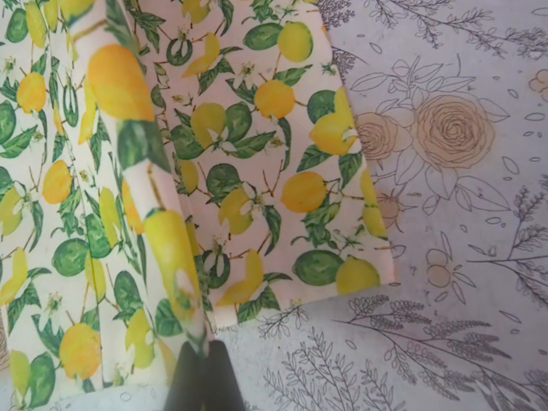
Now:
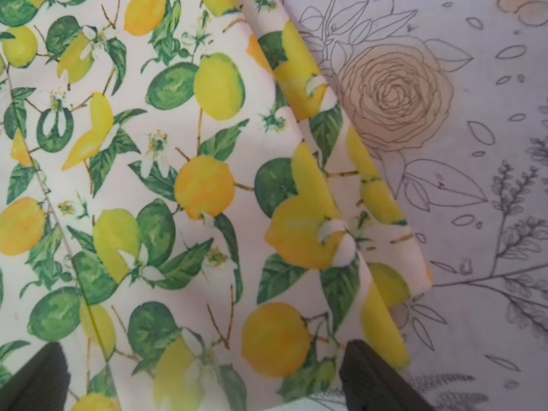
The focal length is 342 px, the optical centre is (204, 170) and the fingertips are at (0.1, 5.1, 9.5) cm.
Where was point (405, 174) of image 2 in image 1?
[457, 184]
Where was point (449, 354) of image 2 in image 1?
[475, 307]
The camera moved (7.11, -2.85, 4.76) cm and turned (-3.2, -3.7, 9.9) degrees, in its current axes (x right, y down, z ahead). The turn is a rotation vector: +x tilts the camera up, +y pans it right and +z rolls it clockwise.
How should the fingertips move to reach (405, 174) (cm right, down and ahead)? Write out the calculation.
Same point in image 1: (457, 184)
Lens distortion: small
Without the rotation = (457, 184) rotated by (3.2, 3.7, -9.9) degrees = (491, 117)
Parallax in x = 491 - 405 = 86 px
Pixels from centre = 491 - 204 = 287 px
Depth = (focal length × move right - pixels from centre × move ahead) / parallax = (342 × 7.11 - 287 × 4.76) / 86 = (2431.62 - 1366.12) / 86 = 1065.5 / 86 = 12.4 cm
Right of the camera = (x - centre x) × depth / focal length = (405 - 204) × 12.4 / 342 = 7.3 cm
Down from the camera = (y - centre y) × depth / focal length = (174 - 170) × 12.4 / 342 = 0.1 cm
Offset = (right, down, depth) - fingertips = (7.3, 0.1, 12.4) - (0.1, 5.1, 9.5) = (7.2, -5.0, 2.9) cm
Would closing now pinch that exact spot? no
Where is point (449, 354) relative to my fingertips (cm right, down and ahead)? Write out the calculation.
Same point in image 1: (475, 307)
Lens distortion: small
Without the rotation = (475, 307) rotated by (3.2, 3.7, -9.9) degrees = (527, 241)
Parallax in y = 241 - 354 = -113 px
Pixels from centre = 241 - 170 = 71 px
Depth = (focal length × move down - pixels from centre × move ahead) / parallax = (342 × (-2.85) - 71 × 4.76) / (-113) = (-974.7 - 337.96) / (-113) = -1312.66 / (-113) = 11.6 cm
Right of the camera ≈ 8.3 cm
Down from the camera ≈ 5.8 cm
Offset = (right, down, depth) - fingertips = (8.3, 5.8, 11.6) - (0.1, 5.1, 9.5) = (8.2, 0.7, 2.1) cm
Would closing now pinch that exact spot? no
